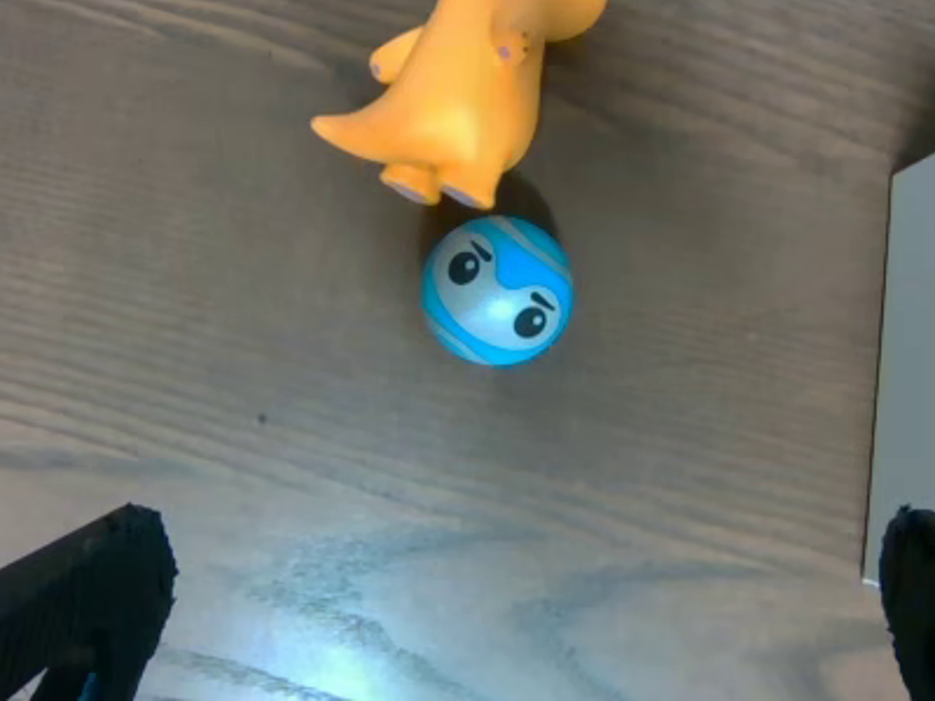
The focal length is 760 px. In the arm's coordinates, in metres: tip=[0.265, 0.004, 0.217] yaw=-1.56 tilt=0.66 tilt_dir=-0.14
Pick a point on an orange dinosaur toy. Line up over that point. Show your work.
Orange dinosaur toy: at (447, 125)
Spot straight below the gripper: (453, 466)
Offset right in the image ≈ -0.008 m
Offset up in the image ≈ 0.126 m
Image right, in the arm's axes = (cos(yaw), sin(yaw)) = (cos(-1.56), sin(-1.56)) = (0.011, -1.000)
Image up, in the arm's axes = (-sin(yaw), cos(yaw)) = (1.000, 0.011)
Move = offset right × image right + offset up × image up = -0.008 × (0.011, -1.000) + 0.126 × (1.000, 0.011) = (0.126, 0.009) m
New position = tip + move = (0.265, 0.004) + (0.126, 0.009) = (0.391, 0.013) m
Length of the move = √(0.126² + 0.009²) = 0.126 m
Already lined up (within 0.02 m)? 0.126 ≥ 0.02, so no
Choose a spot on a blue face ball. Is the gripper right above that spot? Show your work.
Blue face ball: at (499, 283)
Spot straight below the gripper: (453, 466)
Offset right in the image ≈ 0.013 m
Offset up in the image ≈ 0.066 m
Image right, in the arm's axes = (cos(yaw), sin(yaw)) = (cos(-1.56), sin(-1.56)) = (0.011, -1.000)
Image up, in the arm's axes = (-sin(yaw), cos(yaw)) = (1.000, 0.011)
Move = offset right × image right + offset up × image up = 0.013 × (0.011, -1.000) + 0.066 × (1.000, 0.011) = (0.066, -0.012) m
New position = tip + move = (0.265, 0.004) + (0.066, -0.012) = (0.331, -0.008) m
Length of the move = √(0.066² + (-0.012)²) = 0.067 m
Lined up (within 0.02 m)? 0.067 ≥ 0.02, so no
